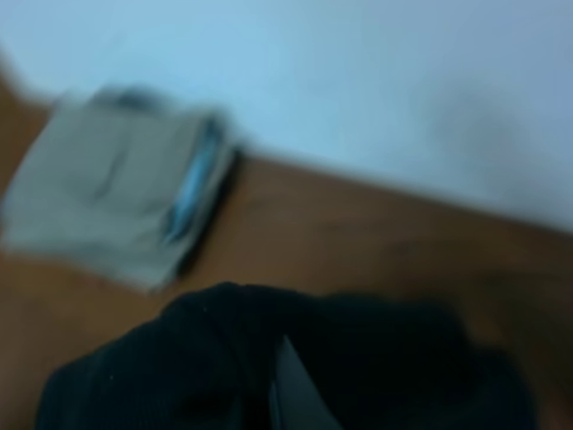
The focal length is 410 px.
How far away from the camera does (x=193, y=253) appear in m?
0.559

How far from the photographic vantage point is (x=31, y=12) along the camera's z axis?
632 mm

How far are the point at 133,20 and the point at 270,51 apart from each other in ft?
0.699

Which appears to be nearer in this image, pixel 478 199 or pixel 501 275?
pixel 501 275

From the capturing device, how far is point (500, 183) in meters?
0.520

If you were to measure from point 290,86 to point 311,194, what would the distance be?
150mm

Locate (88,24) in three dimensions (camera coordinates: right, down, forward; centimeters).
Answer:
(-30.3, -29.0, 60.1)

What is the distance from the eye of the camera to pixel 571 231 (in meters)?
0.514

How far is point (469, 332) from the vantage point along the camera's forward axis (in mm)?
463

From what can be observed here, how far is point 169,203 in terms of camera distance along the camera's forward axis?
1.631ft

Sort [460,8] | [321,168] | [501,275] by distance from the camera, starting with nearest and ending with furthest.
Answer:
[460,8]
[501,275]
[321,168]

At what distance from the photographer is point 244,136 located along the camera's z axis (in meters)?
0.650

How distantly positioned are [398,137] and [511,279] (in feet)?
0.690

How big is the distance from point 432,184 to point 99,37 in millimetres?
541

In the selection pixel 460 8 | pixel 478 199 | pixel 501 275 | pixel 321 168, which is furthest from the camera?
pixel 321 168

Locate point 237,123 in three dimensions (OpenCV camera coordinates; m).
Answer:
(-0.078, -0.143, 0.643)

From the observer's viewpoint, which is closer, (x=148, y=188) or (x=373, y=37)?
(x=373, y=37)

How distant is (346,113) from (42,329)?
490 millimetres

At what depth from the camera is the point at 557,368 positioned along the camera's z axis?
435 mm

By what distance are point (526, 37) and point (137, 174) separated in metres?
0.452

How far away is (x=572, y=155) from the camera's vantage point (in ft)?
1.478

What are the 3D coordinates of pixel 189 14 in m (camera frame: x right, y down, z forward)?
(-0.123, -0.252, 0.508)
